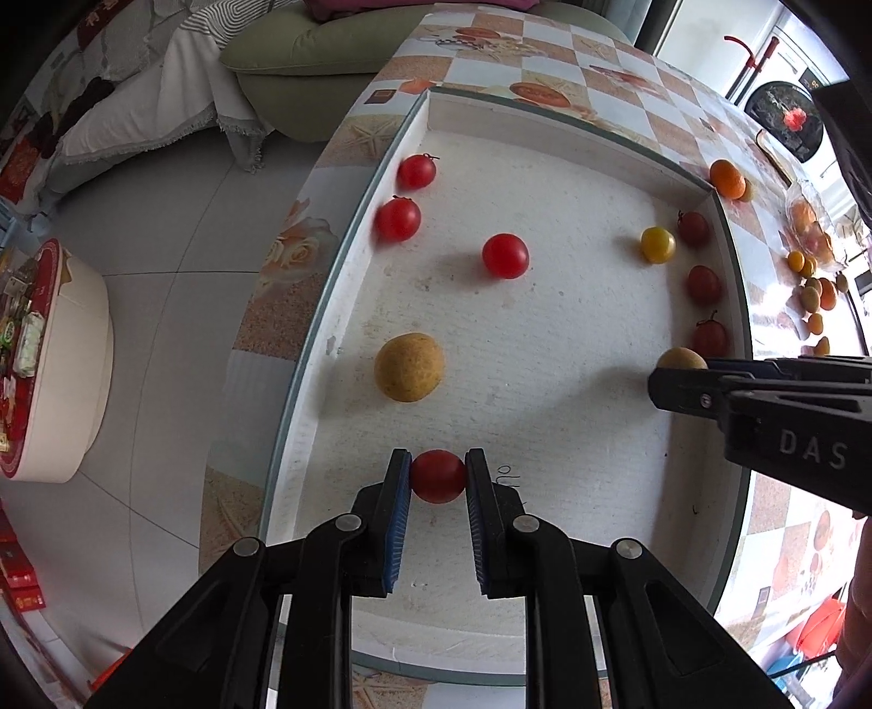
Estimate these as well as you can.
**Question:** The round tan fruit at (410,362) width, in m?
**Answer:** The estimated width of the round tan fruit at (410,362) is 0.026 m.

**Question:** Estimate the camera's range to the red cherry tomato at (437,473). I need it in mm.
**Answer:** The red cherry tomato at (437,473) sits 114 mm from the camera.

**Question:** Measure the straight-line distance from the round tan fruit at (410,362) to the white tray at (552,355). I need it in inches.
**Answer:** Between the round tan fruit at (410,362) and the white tray at (552,355), the distance is 2.7 in.

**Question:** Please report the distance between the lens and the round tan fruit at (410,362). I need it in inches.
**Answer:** The round tan fruit at (410,362) has a depth from the camera of 4.8 in.

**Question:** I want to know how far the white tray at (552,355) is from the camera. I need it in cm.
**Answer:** The white tray at (552,355) is at a depth of 14.9 cm.

